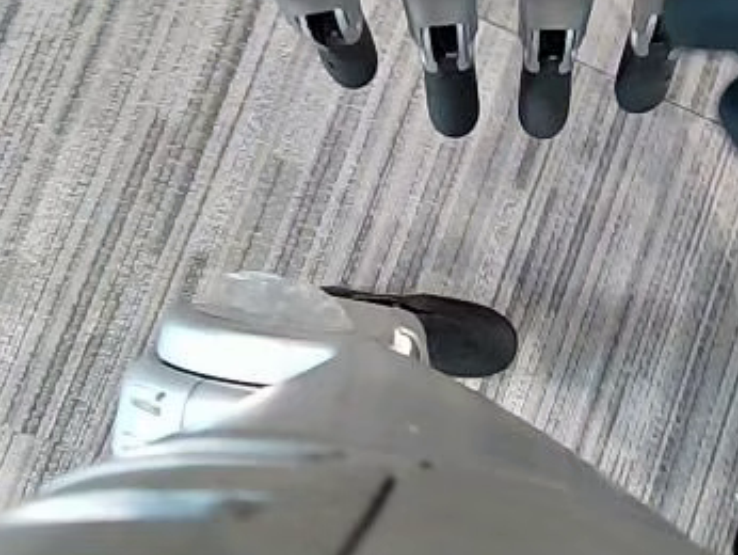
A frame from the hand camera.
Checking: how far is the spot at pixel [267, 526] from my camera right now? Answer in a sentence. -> The distance from the camera to the spot at pixel [267, 526] is 98 millimeters.
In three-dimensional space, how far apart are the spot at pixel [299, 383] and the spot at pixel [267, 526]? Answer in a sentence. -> From the spot at pixel [299, 383] to the spot at pixel [267, 526] it is 91 millimeters.
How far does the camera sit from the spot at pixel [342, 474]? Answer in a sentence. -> From the lens, the spot at pixel [342, 474] is about 114 millimeters away.
